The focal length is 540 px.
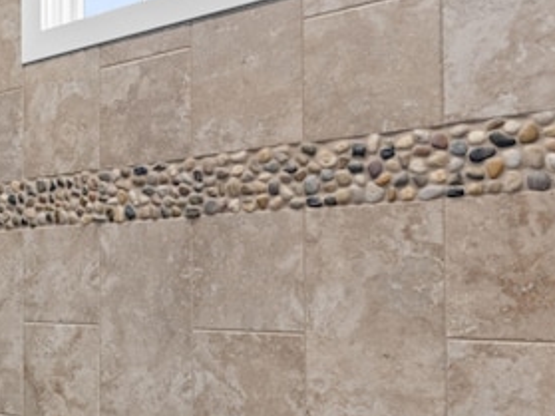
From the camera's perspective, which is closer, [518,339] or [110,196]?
[518,339]

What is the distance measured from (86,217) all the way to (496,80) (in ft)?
3.43

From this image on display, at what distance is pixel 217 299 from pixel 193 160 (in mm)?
366

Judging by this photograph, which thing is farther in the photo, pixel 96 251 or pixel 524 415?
pixel 96 251

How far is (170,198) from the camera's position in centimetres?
142

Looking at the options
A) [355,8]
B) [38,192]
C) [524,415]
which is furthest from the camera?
[38,192]

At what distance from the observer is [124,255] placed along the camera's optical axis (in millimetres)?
1445

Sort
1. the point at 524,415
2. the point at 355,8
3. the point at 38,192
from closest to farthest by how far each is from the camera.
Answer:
1. the point at 524,415
2. the point at 355,8
3. the point at 38,192

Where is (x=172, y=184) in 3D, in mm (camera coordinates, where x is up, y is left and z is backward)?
(59, 286, -1429)

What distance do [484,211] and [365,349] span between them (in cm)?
37

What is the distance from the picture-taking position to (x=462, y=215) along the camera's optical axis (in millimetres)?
1204

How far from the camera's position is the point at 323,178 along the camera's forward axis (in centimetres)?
130

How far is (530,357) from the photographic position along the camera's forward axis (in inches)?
44.2

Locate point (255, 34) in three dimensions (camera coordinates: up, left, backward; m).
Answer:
(0.41, 0.07, -1.40)

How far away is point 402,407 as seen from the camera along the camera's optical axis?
1176 mm

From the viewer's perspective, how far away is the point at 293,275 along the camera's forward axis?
1290 mm

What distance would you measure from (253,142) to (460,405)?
2.44 feet

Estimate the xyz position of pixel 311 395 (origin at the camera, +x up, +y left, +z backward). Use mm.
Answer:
(-435, -73, -1237)

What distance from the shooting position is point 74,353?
57.4 inches

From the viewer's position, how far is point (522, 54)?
3.98ft

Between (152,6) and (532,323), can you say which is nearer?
(532,323)

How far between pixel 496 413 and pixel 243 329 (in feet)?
1.82

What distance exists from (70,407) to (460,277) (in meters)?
1.08
